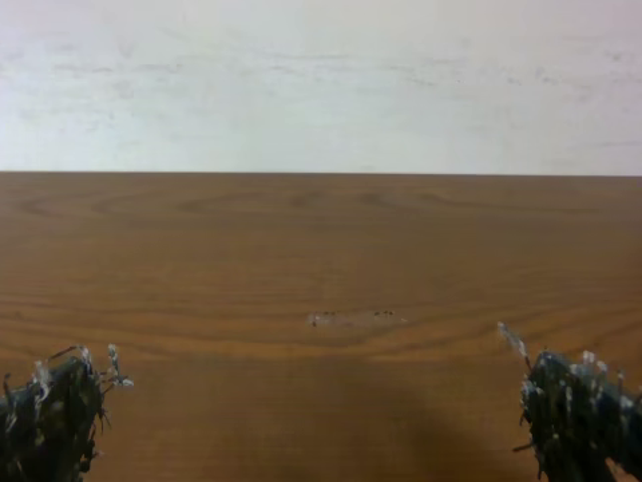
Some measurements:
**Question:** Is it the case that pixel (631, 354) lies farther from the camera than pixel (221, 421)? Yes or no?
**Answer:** yes

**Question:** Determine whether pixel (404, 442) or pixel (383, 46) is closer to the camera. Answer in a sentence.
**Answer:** Of pixel (404, 442) and pixel (383, 46), the lower depth value goes to pixel (404, 442).

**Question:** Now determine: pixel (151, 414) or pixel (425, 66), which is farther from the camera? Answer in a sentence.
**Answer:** As for pixel (151, 414) and pixel (425, 66), the farther away is pixel (425, 66).

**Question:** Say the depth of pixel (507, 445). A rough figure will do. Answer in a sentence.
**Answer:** The estimated depth of pixel (507, 445) from the camera is 0.27 m.

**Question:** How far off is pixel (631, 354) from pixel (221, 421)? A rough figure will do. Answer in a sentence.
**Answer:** The real-world distance between pixel (221, 421) and pixel (631, 354) is approximately 0.31 m.

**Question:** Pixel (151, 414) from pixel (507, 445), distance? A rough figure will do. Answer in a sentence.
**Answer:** Measured in 3D, the distance from pixel (151, 414) to pixel (507, 445) is 0.23 m.

